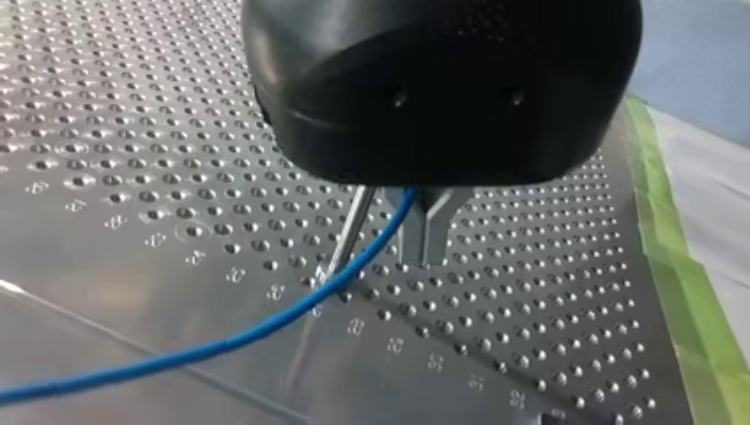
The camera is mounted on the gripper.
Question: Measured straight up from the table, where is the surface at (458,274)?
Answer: It's 0.0 inches up.

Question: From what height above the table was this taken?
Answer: The camera is at 6.9 inches.

